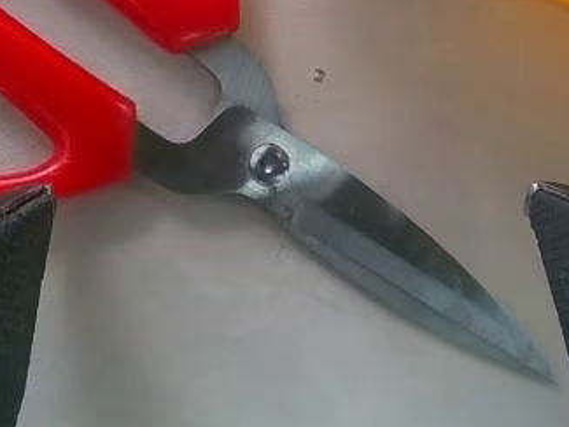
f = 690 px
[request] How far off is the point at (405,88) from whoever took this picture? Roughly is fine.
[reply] About 5 in.
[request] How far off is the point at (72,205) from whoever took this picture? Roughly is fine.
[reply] About 4 in.
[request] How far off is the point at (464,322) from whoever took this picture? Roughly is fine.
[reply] About 5 in.
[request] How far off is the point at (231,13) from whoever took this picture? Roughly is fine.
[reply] About 5 in.
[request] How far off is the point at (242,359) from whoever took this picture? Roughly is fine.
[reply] About 5 in.
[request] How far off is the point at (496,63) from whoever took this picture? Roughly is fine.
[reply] About 5 in.
